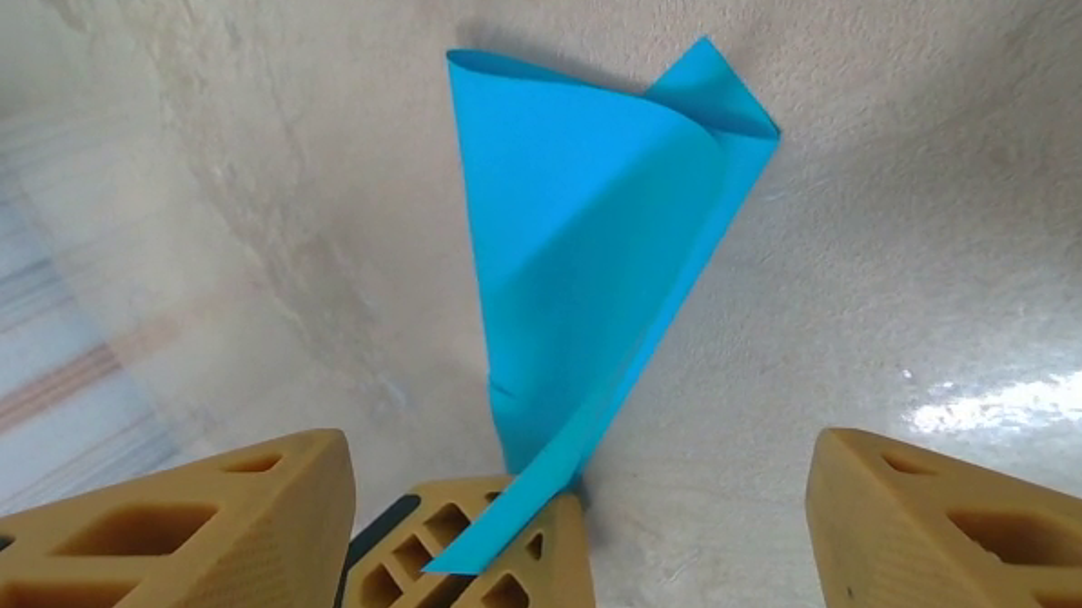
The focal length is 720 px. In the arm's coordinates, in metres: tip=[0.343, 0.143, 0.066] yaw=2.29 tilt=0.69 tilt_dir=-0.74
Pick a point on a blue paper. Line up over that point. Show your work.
Blue paper: at (607, 195)
Spot straight below the gripper: (778, 269)
Gap right in the image ≈ -0.037 m
Gap up in the image ≈ 0.003 m
Image right, in the arm's axes = (cos(yaw), sin(yaw)) = (cos(2.29), sin(2.29)) = (-0.659, 0.752)
Image up, in the arm's axes = (-sin(yaw), cos(yaw)) = (-0.752, -0.659)
Move = gap right · image right + gap up · image up = -0.037 · (-0.659, 0.752) + 0.003 · (-0.752, -0.659) = (0.022, -0.030) m
Goal = tip + move = (0.343, 0.143) + (0.022, -0.030) = (0.365, 0.113) m
Length of the move = √(0.022² + (-0.030)²) = 0.037 m
Lined up before moving (within 0.02 m)? 0.037 ≥ 0.02, so no
